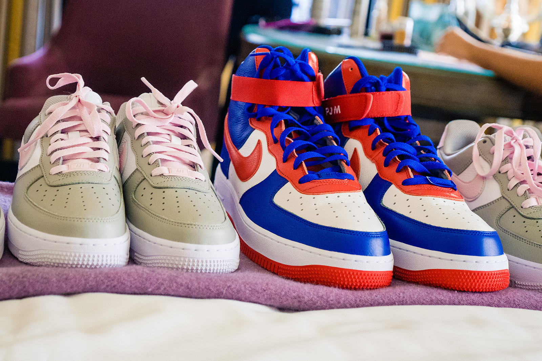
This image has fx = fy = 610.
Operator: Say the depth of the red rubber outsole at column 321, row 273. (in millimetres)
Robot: 543 millimetres
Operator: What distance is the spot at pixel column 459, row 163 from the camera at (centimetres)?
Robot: 67.6 centimetres
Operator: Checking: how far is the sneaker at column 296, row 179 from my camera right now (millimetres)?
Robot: 582 millimetres
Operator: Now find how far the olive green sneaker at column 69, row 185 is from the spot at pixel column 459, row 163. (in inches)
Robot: 16.1 inches
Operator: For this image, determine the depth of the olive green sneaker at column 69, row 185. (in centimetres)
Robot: 52.1 centimetres
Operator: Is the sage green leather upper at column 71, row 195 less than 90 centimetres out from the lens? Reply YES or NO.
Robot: YES
